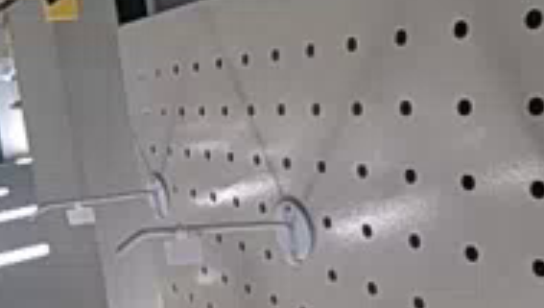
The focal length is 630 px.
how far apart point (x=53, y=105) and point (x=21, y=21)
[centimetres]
35.5 centimetres.

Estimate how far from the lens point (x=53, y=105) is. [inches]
97.4 inches.

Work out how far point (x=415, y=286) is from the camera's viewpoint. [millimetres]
280 millimetres.

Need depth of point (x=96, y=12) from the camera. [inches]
83.6 inches.

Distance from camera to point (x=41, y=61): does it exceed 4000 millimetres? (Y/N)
N.

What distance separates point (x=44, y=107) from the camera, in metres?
2.462 metres.

